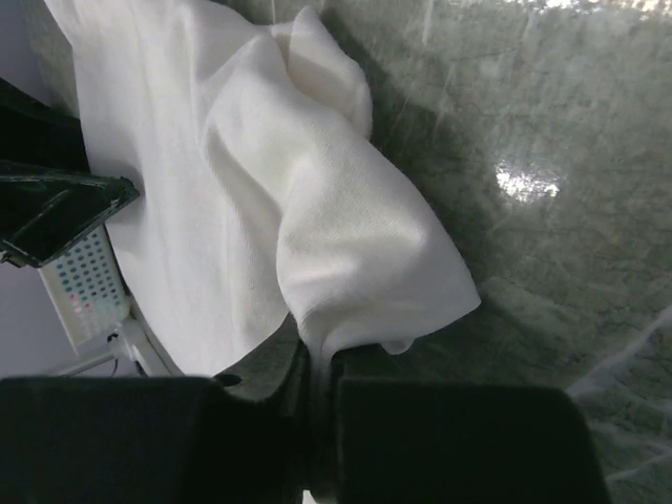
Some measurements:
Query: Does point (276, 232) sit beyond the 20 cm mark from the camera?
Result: Nope
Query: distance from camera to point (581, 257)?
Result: 8.6 cm
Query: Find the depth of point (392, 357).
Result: 8.8 cm
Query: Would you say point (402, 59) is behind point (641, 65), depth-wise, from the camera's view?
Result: Yep
